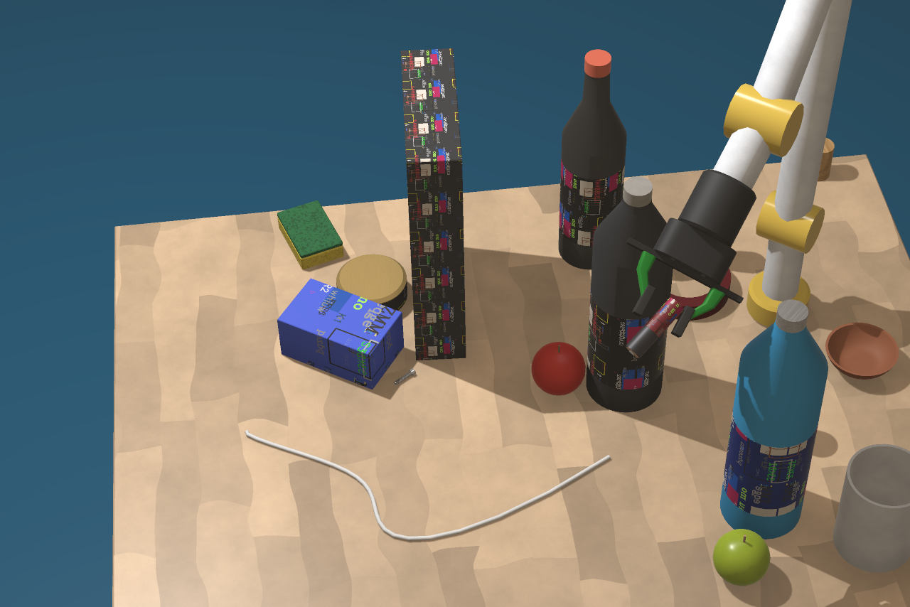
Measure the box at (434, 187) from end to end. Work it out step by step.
Real size ≈ 36.2 cm
Endpoints: (428, 50), (443, 358)
Size in pixels = √((443 - 428)² + (358 - 50)²) = 308 px
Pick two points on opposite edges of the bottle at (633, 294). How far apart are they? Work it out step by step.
Real size ≈ 8.6 cm
Endpoints: (590, 292), (669, 296)
Size in pixels = √((669 - 590)² + (296 - 292)²) = 79 px
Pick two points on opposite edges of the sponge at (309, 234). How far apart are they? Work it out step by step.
Real size ≈ 6.2 cm
Endpoints: (289, 246), (330, 223)
Size in pixels = √((330 - 289)² + (246 - 223)²) = 47 px
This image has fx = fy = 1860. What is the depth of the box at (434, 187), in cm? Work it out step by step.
Depth = focal length · real size / size in pixels = 1860 · 36.2 / 308 = 218.6 cm
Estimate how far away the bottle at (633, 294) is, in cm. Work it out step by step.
Depth = focal length · real size / size in pixels = 1860 · 8.6 / 79 = 202.5 cm
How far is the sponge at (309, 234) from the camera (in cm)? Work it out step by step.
Depth = focal length · real size / size in pixels = 1860 · 6.2 / 47 = 245.4 cm
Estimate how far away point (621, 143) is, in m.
2.161
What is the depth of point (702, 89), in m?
3.463
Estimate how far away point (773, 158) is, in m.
3.327
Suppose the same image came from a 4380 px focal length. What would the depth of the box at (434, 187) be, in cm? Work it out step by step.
Depth = focal length · real size / size in pixels = 4380 · 36.2 / 308 = 514.8 cm
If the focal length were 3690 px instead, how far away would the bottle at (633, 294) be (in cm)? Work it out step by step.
Depth = focal length · real size / size in pixels = 3690 · 8.6 / 79 = 401.7 cm
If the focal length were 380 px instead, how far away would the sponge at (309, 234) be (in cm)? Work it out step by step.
Depth = focal length · real size / size in pixels = 380 · 6.2 / 47 = 50.1 cm
